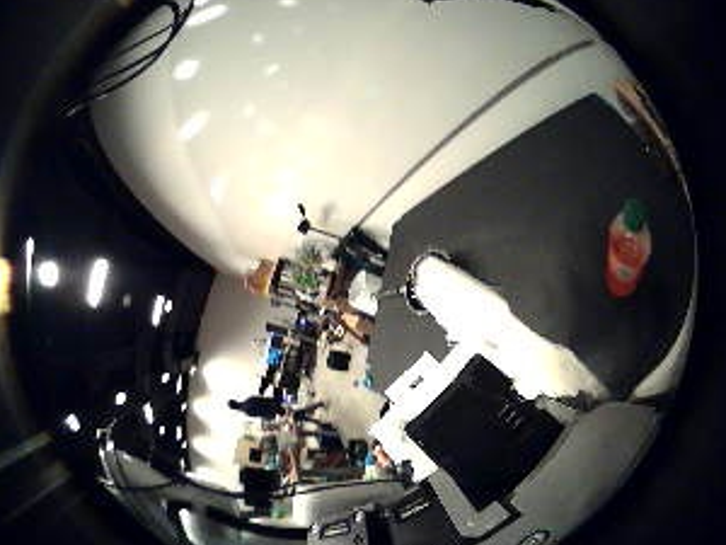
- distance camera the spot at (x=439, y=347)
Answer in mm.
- In this image, the depth of the spot at (x=439, y=347) is roughly 504 millimeters.
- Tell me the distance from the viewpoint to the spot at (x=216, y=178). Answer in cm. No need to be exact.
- Relative to the camera, the spot at (x=216, y=178) sits at a depth of 103 centimeters.
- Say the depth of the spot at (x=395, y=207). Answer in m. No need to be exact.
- Looking through the camera, the spot at (x=395, y=207) is about 1.00 meters away.
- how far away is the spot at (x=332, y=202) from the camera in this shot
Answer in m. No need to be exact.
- The estimated depth of the spot at (x=332, y=202) from the camera is 1.10 meters.
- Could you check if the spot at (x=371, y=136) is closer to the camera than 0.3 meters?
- No.
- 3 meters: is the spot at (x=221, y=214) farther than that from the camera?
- No.
